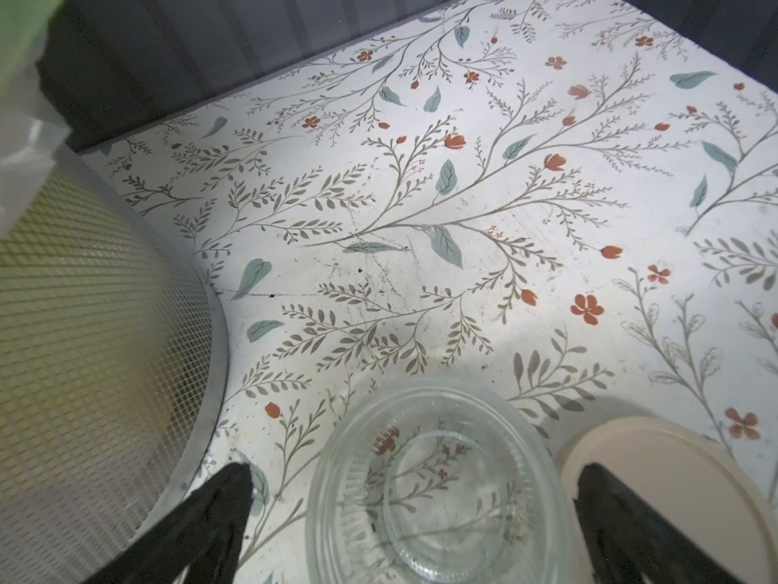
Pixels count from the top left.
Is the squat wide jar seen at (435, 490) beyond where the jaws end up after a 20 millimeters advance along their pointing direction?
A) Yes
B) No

A) Yes

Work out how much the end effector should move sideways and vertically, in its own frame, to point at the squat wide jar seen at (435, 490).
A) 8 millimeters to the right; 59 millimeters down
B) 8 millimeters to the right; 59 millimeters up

A) 8 millimeters to the right; 59 millimeters down

